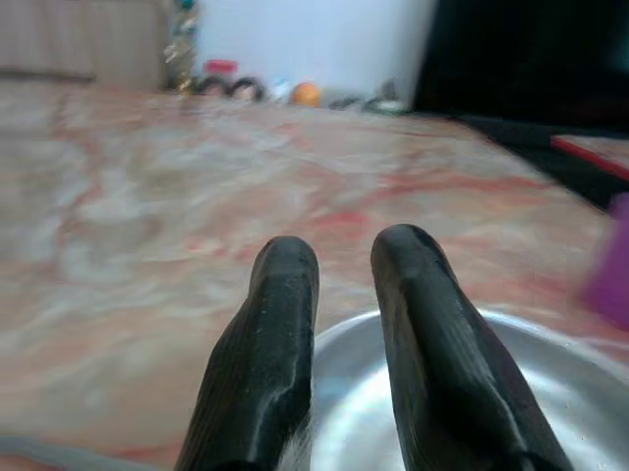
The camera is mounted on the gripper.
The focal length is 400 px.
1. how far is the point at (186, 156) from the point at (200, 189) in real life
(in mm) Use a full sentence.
Measured point to point, the point at (200, 189) and the point at (186, 156) are 101 millimeters apart.
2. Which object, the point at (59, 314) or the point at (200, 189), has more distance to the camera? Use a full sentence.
Comparing the point at (200, 189) and the point at (59, 314), the more distant object is the point at (200, 189).
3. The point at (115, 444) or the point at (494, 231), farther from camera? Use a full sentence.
Measured from the camera, the farther of the point at (115, 444) and the point at (494, 231) is the point at (494, 231).
